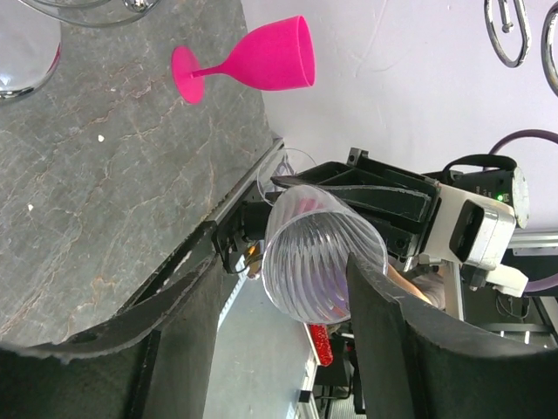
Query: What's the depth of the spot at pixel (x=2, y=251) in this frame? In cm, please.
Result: 26.6
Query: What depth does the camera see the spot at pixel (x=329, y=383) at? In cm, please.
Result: 339.4
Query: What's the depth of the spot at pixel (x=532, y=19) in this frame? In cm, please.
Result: 64.9
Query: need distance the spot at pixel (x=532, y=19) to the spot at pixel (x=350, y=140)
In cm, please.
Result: 38.7
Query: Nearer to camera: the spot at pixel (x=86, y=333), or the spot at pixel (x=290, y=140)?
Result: spot at pixel (x=86, y=333)
